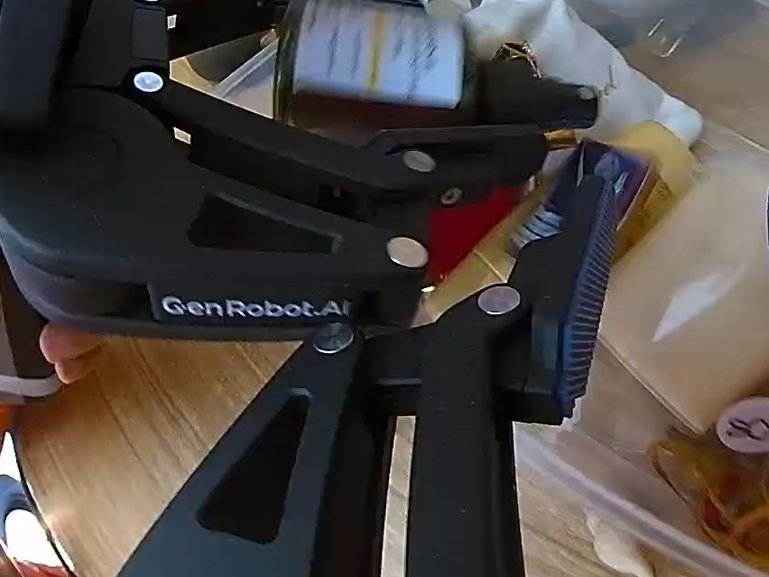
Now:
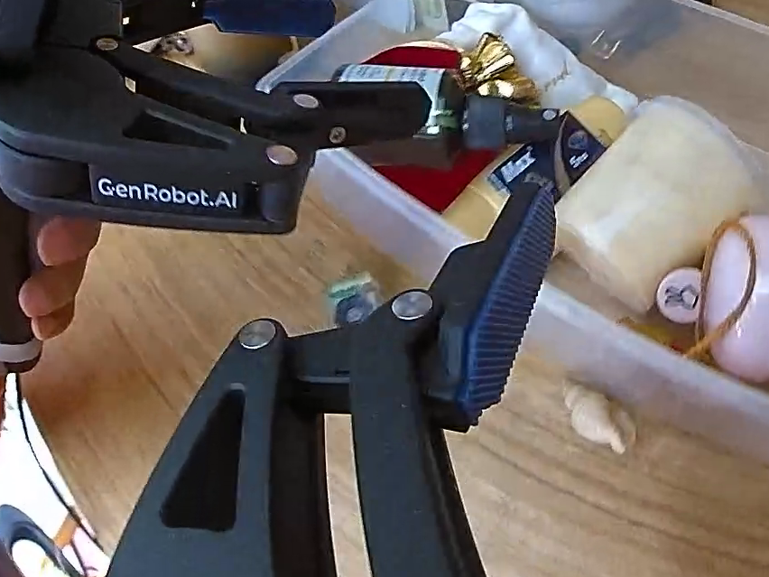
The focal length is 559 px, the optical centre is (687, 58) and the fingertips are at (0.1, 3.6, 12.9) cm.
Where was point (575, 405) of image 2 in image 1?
[599, 532]
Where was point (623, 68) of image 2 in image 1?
[683, 71]
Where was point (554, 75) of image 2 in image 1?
[597, 88]
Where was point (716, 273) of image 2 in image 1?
out of view
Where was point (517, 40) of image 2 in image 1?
[550, 40]
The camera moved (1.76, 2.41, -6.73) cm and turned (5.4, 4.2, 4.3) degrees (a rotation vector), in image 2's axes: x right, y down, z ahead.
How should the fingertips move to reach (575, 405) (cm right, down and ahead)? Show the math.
In image 1: (599, 532)
Lens distortion: too large to triangulate
Depth by eye ≈ 16.8 cm
Right of the camera ≈ -4.0 cm
Down from the camera ≈ 12.3 cm
Offset = (right, down, depth) - fingertips = (-4.0, 12.3, 16.8) - (0.1, 3.6, 12.9) = (-4.1, 8.7, 3.9) cm
Is that point where the fingertips would close? no
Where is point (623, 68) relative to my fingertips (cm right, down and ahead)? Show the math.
In image 1: (683, 71)
Lens distortion: small
With the camera's turn undone = (683, 71) rotated by (-5.4, -4.2, -4.3) degrees = (645, 126)
Shift in y = 126 - 68 = 58 px
Pixels from centre = 126 - 58 = 68 px
Depth = (focal length × move down - pixels from centre × move ahead) / shift = (559 × 2.41 - 68 × (-6.73)) / 58 = (1347.19 - (-457.64)) / 58 = 1804.83 / 58 = 31.1 cm
Right of the camera = (x - centre x) × depth / focal length = (623 - 687) × 31.1 / 559 = -3.6 cm
Down from the camera = (y - centre y) × depth / focal length = (68 - 58) × 31.1 / 559 = 0.6 cm
Offset = (right, down, depth) - fingertips = (-3.6, 0.6, 31.1) - (0.1, 3.6, 12.9) = (-3.7, -3.0, 18.2) cm
Is that point where the fingertips would close? no
